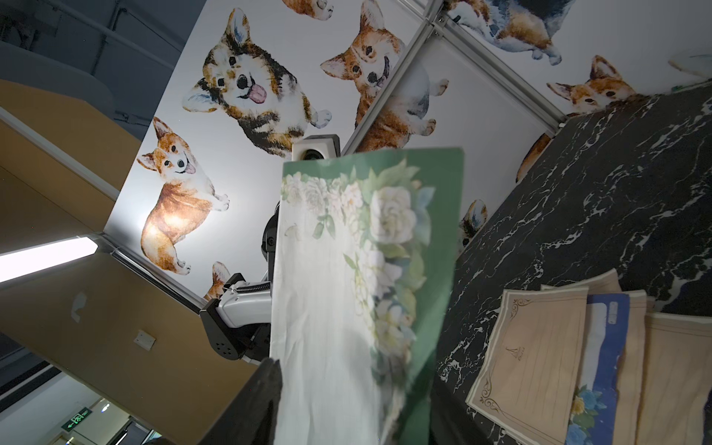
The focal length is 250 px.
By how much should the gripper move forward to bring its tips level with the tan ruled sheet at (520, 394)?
The tan ruled sheet at (520, 394) is 14.2 cm ahead.
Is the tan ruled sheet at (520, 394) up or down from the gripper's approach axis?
In the gripper's frame, pointing straight at the tan ruled sheet at (520, 394) requires the gripper to move down.
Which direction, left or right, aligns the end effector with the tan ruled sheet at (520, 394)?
Should be right.
